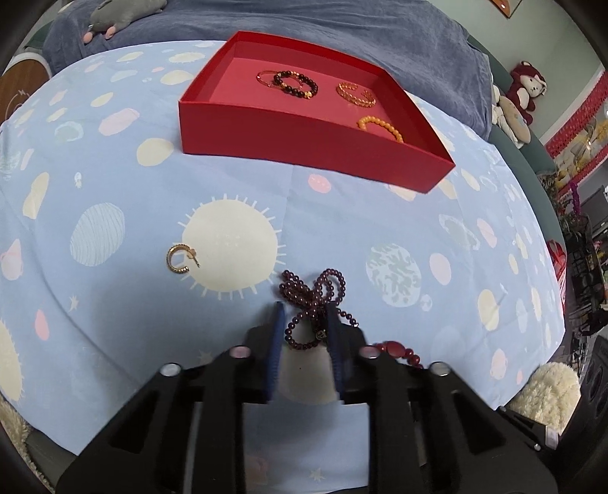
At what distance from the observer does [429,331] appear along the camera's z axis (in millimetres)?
152

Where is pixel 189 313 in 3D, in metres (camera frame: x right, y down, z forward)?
(-0.063, 0.036, 0.113)

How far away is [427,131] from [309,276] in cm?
21.7

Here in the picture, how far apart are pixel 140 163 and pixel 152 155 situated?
12mm

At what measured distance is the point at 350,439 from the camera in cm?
10.4

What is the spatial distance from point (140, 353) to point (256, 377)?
0.254 feet

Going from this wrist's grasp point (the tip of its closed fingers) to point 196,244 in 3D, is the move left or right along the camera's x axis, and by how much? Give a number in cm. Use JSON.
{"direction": "left", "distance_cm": 6.5}

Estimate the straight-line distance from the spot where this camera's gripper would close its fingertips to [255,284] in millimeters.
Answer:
31

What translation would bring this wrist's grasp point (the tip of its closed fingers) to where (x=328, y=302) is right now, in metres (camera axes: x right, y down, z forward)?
(0.014, -0.003, 0.000)

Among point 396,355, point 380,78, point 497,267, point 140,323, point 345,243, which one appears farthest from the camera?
point 380,78

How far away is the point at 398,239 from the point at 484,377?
0.17 metres

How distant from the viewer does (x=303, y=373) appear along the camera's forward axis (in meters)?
0.12

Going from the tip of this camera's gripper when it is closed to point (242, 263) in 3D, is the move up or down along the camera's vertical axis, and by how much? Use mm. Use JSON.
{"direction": "up", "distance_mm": 25}

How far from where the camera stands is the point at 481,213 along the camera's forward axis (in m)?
0.26

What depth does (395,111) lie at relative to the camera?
0.27 meters

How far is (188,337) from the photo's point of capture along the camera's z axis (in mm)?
107

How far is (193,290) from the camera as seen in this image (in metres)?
0.12

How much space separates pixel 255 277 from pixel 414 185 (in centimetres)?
17.8

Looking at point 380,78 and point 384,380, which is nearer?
point 384,380

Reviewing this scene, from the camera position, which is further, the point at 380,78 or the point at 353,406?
the point at 380,78

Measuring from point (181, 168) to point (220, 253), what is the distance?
0.08 m

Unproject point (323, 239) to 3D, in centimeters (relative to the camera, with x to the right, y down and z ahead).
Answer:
(1.3, -0.5, 16.0)

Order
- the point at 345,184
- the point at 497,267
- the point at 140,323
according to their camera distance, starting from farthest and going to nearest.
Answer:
the point at 497,267
the point at 345,184
the point at 140,323

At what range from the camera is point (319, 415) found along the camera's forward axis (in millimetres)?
108

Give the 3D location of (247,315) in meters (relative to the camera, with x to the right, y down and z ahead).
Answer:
(-0.032, 0.038, 0.123)

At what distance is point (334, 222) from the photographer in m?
0.17
